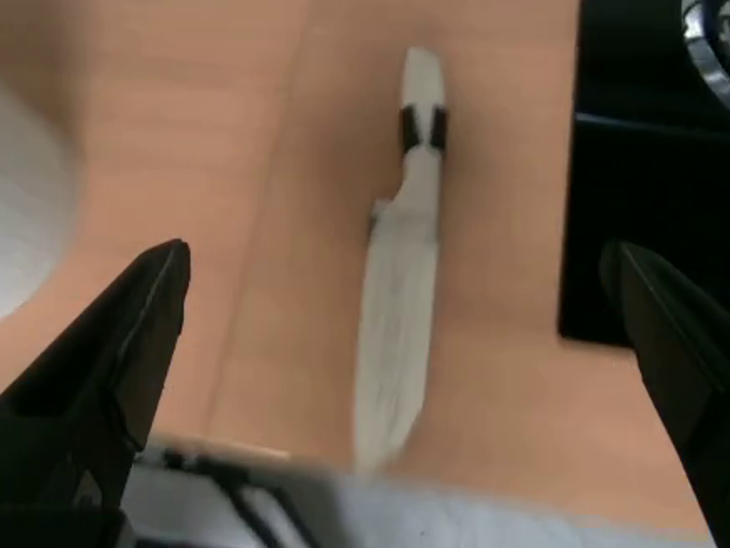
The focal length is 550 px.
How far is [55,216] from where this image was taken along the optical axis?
33.6 centimetres

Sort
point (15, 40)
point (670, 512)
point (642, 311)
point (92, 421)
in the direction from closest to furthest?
1. point (92, 421)
2. point (642, 311)
3. point (670, 512)
4. point (15, 40)

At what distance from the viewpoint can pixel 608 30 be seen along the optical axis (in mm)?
382

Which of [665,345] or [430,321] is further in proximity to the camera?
[430,321]

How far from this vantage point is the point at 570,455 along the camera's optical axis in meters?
0.302

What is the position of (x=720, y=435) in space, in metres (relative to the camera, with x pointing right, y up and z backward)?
(0.056, -0.026, -0.087)

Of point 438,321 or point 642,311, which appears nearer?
point 642,311

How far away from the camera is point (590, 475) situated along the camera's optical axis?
300 millimetres

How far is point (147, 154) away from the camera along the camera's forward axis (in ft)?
1.194

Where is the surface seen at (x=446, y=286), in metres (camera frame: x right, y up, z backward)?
(0.049, -0.007, -0.331)

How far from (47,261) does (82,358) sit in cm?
29.5

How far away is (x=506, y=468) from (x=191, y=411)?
0.181m

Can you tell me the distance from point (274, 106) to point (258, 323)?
0.152m

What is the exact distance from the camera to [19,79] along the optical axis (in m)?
0.385

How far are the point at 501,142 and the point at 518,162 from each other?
1.8 centimetres

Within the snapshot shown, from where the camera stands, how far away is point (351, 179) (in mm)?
354

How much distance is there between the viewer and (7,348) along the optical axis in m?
0.326

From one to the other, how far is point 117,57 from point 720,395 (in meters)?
0.422

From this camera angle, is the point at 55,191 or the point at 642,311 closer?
the point at 642,311

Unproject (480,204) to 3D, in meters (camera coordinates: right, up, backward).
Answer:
(0.073, 0.044, -0.346)

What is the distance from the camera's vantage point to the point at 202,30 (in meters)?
0.393

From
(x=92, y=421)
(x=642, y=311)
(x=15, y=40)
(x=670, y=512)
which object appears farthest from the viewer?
(x=15, y=40)

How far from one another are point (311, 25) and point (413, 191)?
0.512ft
